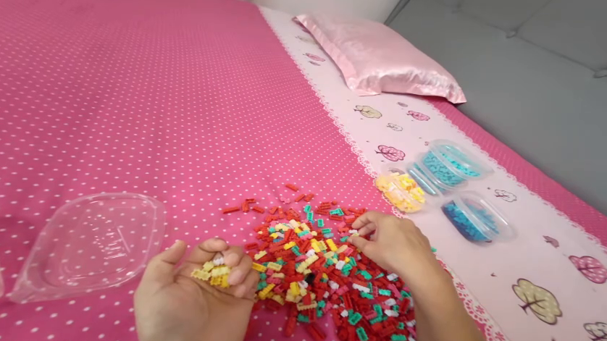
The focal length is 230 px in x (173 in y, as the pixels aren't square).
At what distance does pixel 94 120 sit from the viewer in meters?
0.350

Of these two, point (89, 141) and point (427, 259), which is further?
point (89, 141)

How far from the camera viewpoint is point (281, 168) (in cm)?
37.7

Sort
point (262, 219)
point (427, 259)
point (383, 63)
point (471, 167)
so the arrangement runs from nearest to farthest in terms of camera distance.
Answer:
point (427, 259), point (262, 219), point (471, 167), point (383, 63)

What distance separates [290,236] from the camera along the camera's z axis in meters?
0.257

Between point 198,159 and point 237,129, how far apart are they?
0.377 ft

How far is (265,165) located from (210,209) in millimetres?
129

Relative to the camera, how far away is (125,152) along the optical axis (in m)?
0.317

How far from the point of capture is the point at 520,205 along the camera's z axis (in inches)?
19.45

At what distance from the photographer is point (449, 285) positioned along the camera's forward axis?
186mm

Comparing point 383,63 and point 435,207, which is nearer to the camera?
point 435,207

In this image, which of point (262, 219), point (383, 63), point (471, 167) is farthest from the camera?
point (383, 63)

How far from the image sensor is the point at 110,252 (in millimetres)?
217

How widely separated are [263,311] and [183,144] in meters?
0.308

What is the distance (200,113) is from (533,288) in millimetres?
671

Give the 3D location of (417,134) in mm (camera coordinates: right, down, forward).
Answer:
(319, -129, 636)

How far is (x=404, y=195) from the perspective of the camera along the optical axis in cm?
37.2

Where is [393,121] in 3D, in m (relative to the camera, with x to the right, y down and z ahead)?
(0.255, -0.180, 0.657)

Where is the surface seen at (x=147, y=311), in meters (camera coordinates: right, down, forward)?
(-0.096, 0.115, 0.133)

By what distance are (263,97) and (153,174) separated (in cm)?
34.3

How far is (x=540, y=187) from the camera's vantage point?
58.0cm

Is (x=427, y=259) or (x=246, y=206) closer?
(x=427, y=259)

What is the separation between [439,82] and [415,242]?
87.1cm
